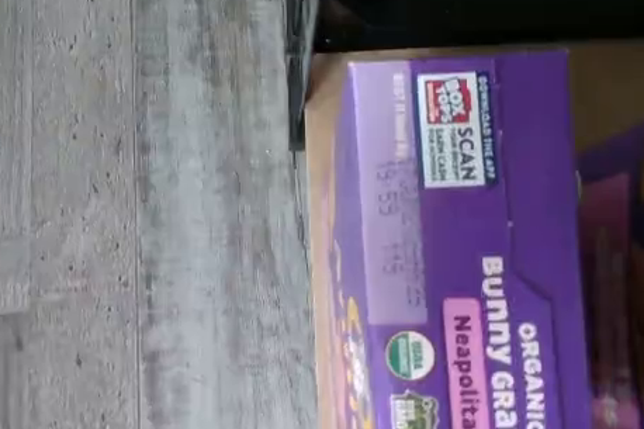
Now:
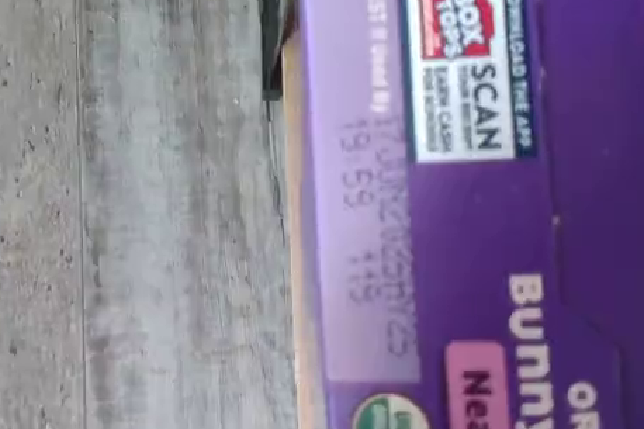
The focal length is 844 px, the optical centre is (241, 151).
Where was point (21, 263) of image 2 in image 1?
[86, 288]
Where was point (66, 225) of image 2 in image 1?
[124, 256]
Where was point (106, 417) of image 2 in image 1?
[156, 420]
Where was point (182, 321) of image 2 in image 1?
[221, 338]
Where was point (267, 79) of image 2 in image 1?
[293, 133]
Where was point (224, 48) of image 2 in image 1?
[257, 107]
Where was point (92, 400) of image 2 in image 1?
[144, 405]
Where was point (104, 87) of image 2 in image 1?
[156, 140]
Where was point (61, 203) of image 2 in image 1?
[119, 237]
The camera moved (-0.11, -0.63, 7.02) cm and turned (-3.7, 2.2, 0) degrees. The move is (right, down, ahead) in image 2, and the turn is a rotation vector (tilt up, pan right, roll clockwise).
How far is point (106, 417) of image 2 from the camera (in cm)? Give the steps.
In image 1: (156, 420)
Lens distortion: small
Corrected for the turn = (156, 420) rotated by (3.7, -2.2, 0) degrees = (125, 362)
Parallax in y = 362 − 417 = -55 px
Pixels from centre = 362 − 151 = 211 px
Depth = (focal length × move down − pixels from centre × move ahead) / parallax = (844 × (-0.63) − 211 × 7.02) / (-55) = (-531.72 − 1481.22) / (-55) = -2012.94 / (-55) = 36.6 cm
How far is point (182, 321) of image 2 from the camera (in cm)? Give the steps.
In image 1: (221, 338)
Lens distortion: small
Corrected for the turn = (221, 338) rotated by (3.7, -2.2, 0) degrees = (189, 282)
Parallax in y = 282 − 321 = -39 px
Pixels from centre = 282 − 151 = 131 px
Depth = (focal length × move down − pixels from centre × move ahead) / parallax = (844 × (-0.63) − 131 × 7.02) / (-39) = (-531.72 − 919.62) / (-39) = -1451.34 / (-39) = 37.2 cm
